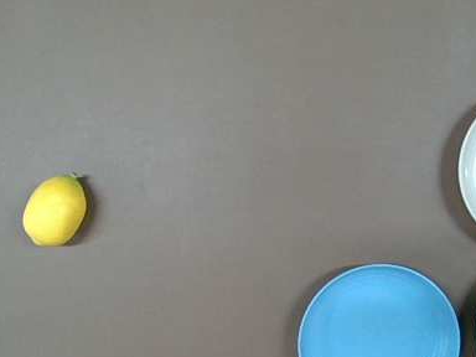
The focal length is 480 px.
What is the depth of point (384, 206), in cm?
59.2
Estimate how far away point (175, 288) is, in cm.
60.3
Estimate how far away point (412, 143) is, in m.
0.58
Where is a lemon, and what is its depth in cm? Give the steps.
Pixel: (56, 206)
Edges: (49, 179), (59, 244)
Apparent span = √((59 - 49)² + (244 - 179)²) = 66 px
Actual span ≈ 7.6 cm
Distance = focal length · actual span / apparent span = 480 · 7.6 / 66 = 55.3 cm
